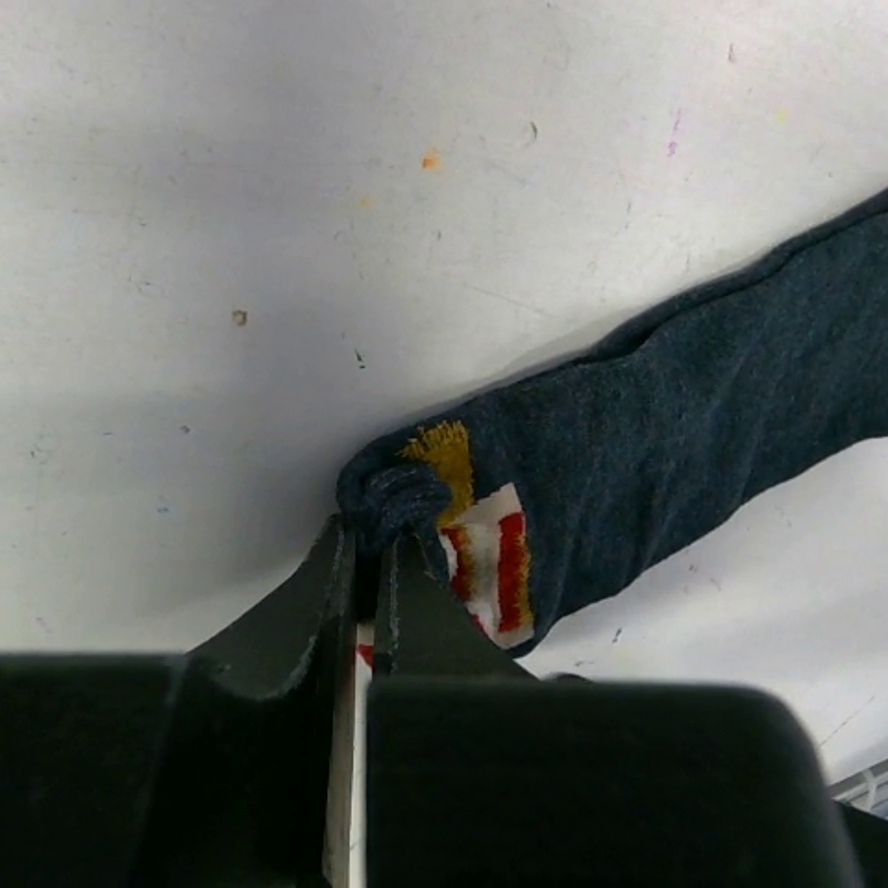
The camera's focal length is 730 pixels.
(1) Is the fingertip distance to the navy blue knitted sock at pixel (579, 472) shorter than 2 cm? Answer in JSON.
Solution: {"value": false}
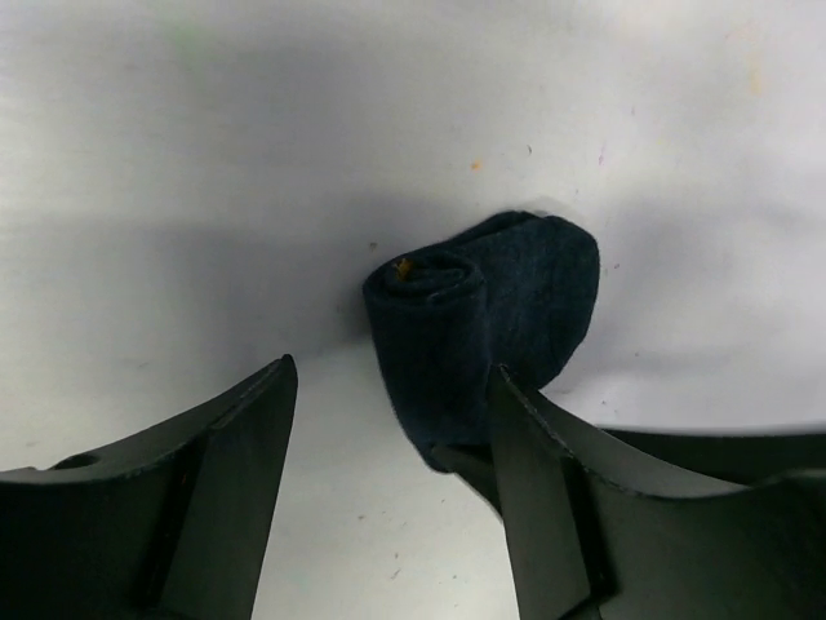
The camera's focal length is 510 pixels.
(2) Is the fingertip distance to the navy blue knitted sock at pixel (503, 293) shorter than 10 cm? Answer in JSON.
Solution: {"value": true}
